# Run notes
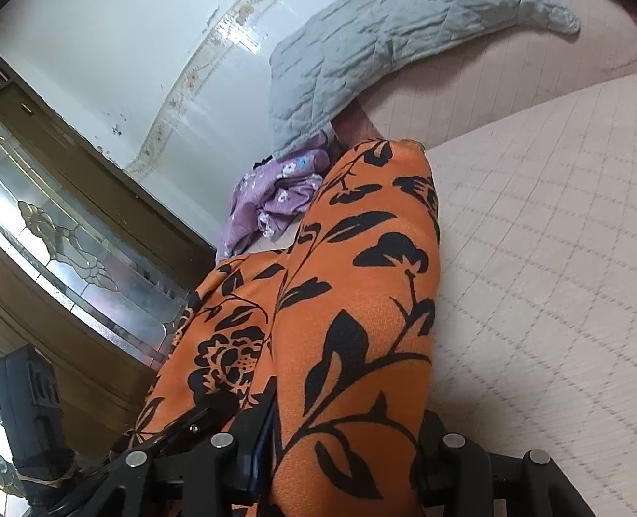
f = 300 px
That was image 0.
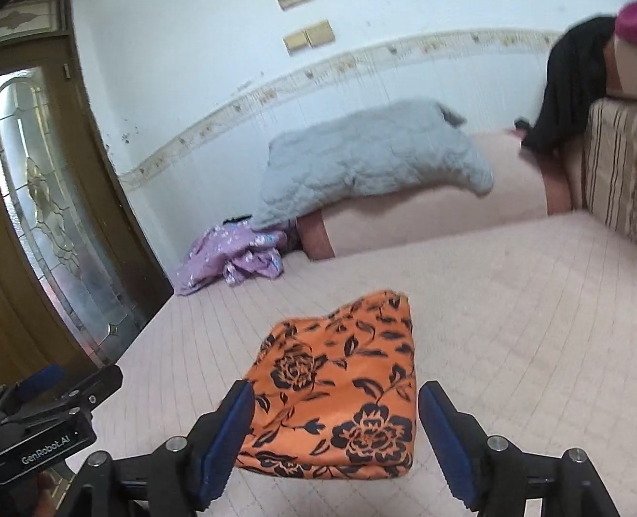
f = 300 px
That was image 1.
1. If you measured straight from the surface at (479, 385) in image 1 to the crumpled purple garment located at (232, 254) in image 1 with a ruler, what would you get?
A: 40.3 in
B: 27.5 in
B
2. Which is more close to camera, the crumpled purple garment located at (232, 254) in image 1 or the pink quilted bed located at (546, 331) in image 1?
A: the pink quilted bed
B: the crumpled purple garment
A
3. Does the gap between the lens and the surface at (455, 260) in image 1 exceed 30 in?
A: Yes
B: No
B
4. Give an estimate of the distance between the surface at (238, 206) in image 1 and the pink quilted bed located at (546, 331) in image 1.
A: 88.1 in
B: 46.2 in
B
